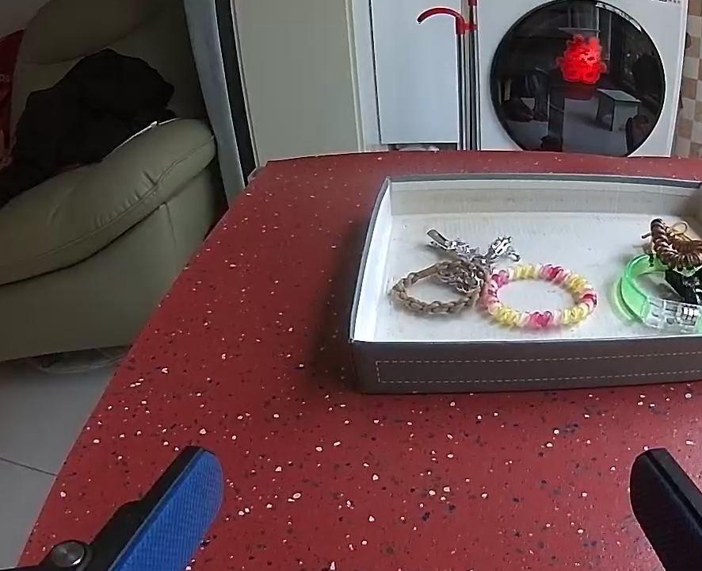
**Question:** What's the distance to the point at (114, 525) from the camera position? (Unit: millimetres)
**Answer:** 77 millimetres.

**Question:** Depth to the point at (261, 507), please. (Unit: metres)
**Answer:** 0.207 metres.

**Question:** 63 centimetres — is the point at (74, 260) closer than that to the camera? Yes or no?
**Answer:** No.

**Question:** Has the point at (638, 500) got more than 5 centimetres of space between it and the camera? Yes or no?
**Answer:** Yes.

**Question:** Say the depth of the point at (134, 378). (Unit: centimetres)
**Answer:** 29.5 centimetres.

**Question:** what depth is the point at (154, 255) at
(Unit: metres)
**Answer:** 0.941 metres.

